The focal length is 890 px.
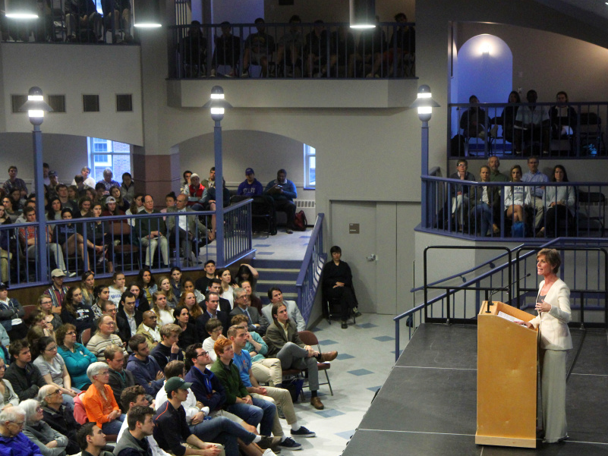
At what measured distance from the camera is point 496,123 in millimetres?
13461

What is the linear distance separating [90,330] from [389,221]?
6.43 m

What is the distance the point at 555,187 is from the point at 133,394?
6414 millimetres

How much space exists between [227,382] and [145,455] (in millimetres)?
1589

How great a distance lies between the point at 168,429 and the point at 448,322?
351 centimetres

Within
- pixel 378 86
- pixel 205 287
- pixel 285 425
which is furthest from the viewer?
pixel 378 86

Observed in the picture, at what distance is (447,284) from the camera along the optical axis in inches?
473

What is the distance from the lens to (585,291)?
880 centimetres

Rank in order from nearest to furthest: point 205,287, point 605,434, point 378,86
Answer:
point 605,434 → point 205,287 → point 378,86

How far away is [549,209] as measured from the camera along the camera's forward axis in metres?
11.3

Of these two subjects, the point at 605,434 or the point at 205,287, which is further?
the point at 205,287

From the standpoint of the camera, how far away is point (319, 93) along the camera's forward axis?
45.8ft

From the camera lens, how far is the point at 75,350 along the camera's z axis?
8.45 m

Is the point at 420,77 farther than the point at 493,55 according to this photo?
No

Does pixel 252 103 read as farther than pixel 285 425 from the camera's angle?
Yes

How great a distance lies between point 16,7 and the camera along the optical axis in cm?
871

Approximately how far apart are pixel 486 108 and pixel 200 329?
6.18m

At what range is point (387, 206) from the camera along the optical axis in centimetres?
1449

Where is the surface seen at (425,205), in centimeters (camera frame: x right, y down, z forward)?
(171, -32, 1247)

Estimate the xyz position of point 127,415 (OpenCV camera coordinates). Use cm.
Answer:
(-131, 139, 663)

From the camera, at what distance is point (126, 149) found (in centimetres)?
1878

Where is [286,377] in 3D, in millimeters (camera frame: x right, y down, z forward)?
(-195, 1676, 10007)

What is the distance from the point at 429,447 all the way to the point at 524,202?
18.5ft
